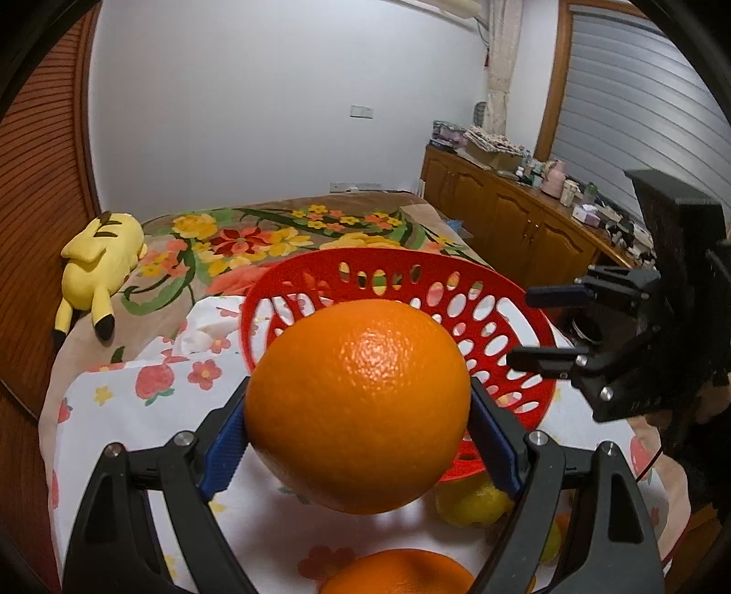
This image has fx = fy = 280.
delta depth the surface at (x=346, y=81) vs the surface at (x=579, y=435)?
122.0 centimeters
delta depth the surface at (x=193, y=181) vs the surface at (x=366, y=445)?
145.3 centimeters
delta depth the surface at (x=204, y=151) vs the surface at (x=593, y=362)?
130.7 centimeters
